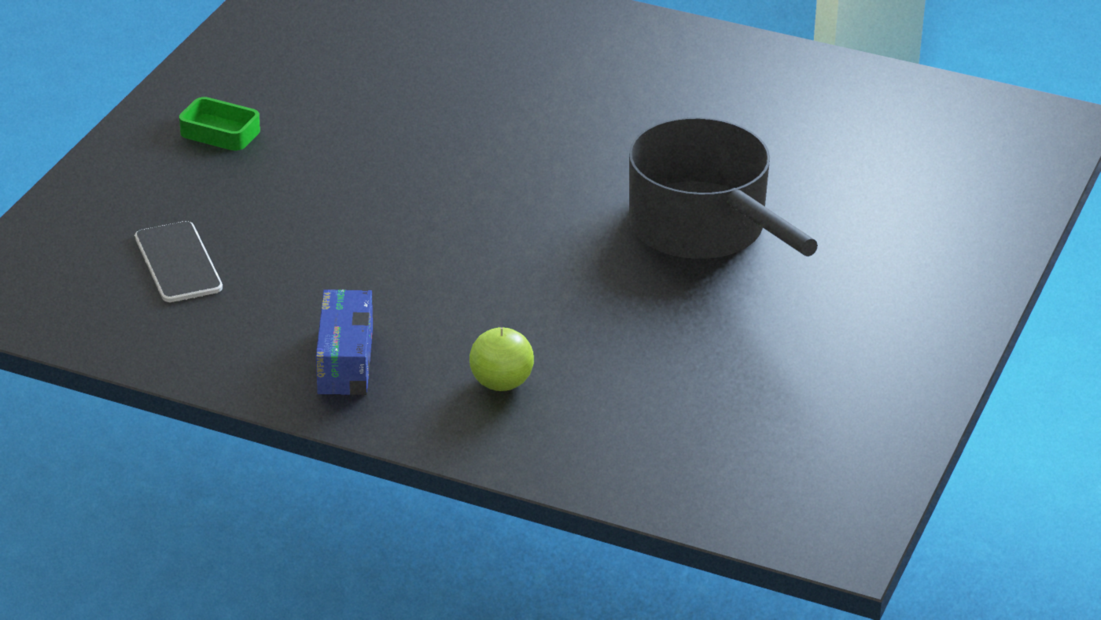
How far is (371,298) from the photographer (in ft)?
10.79

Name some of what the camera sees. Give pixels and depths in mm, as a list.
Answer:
- phone (178, 261): 3411 mm
- tray (219, 123): 3667 mm

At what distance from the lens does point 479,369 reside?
319.8cm

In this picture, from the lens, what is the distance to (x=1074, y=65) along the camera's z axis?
5122 mm

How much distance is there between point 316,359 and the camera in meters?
3.19

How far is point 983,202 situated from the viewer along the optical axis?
354.8 centimetres

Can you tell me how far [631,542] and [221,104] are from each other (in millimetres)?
949

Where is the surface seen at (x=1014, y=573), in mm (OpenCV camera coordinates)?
(650, 369, 4015)

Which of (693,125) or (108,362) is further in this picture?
(693,125)

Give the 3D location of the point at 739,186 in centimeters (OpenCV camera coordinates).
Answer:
(23.5, -15.3, 354.9)

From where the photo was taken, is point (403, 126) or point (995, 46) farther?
point (995, 46)

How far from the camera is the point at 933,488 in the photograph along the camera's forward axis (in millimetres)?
3100

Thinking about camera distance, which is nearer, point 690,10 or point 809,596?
point 809,596

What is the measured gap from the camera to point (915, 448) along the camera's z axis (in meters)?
3.16

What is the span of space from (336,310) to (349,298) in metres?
0.03

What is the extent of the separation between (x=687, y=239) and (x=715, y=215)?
4.8 centimetres

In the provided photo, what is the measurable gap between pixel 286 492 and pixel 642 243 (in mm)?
899

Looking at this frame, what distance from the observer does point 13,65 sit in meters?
5.08
